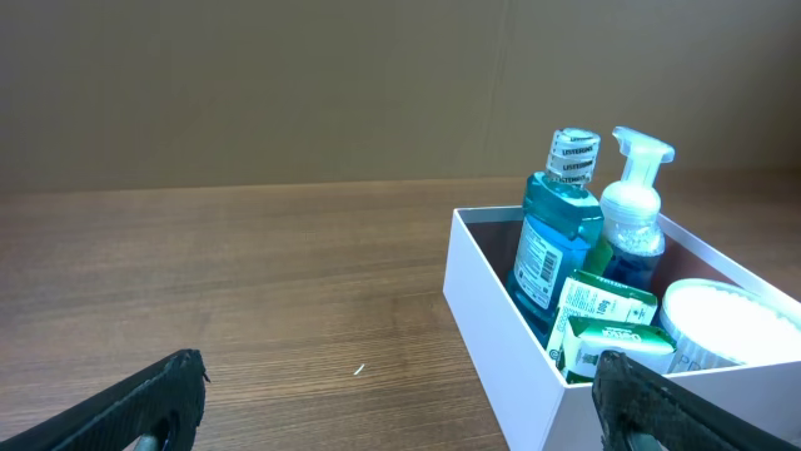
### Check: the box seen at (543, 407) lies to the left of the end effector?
No.

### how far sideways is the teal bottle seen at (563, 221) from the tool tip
Right 11.6 cm.

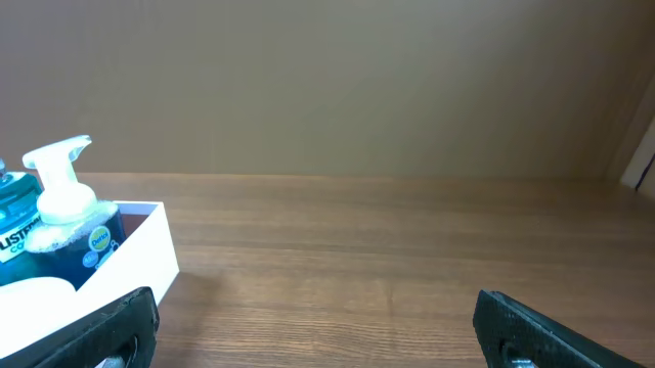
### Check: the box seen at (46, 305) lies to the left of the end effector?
Yes.

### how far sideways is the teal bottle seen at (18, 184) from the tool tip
Left 28.1 cm.

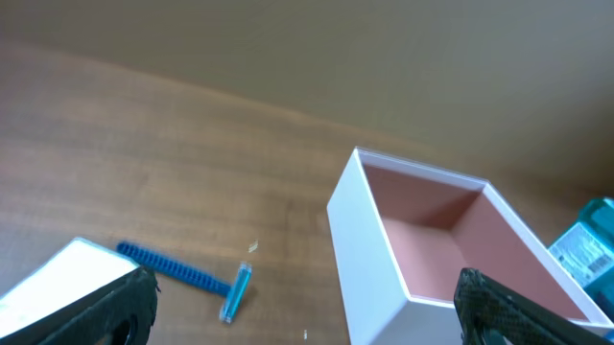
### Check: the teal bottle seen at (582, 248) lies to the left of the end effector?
No.

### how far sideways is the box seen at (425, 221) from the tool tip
Right 16.3 cm.

